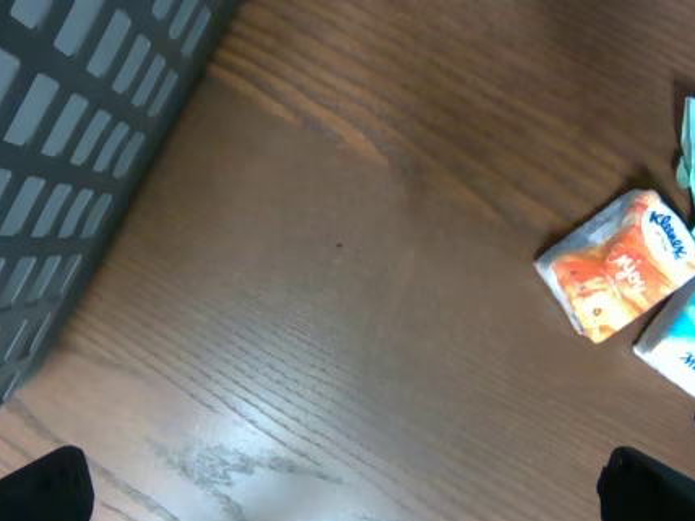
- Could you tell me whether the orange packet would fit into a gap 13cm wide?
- Yes.
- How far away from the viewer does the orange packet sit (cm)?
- 27.2cm.
